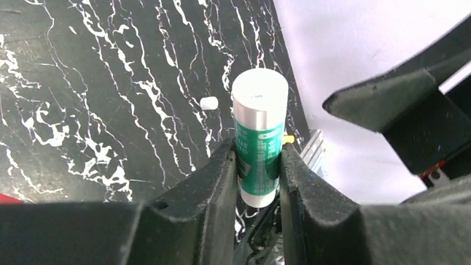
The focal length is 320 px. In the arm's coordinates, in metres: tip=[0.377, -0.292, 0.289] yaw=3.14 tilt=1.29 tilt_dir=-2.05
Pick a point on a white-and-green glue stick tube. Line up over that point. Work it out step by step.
White-and-green glue stick tube: at (257, 126)
Going straight down, the gripper lands at: (15, 148)
Offset right in the image ≈ -0.035 m (measured in the arm's xy plane; from this camera angle, the point appears right of the landing spot)
Offset up in the image ≈ 0.005 m
Image right, in the arm's axes = (cos(yaw), sin(yaw)) = (cos(3.14), sin(3.14)) = (-1.000, 0.002)
Image up, in the arm's axes = (-sin(yaw), cos(yaw)) = (-0.002, -1.000)
Move = offset right * image right + offset up * image up = -0.035 * (-1.000, 0.002) + 0.005 * (-0.002, -1.000) = (0.035, -0.005) m
New position = tip + move = (0.377, -0.292) + (0.035, -0.005) = (0.412, -0.297) m
Distance to move = sqrt(0.035^2 + (-0.005)^2) = 0.035 m
Lined up to begin with (within 0.02 m)? 0.035 >= 0.02, so no
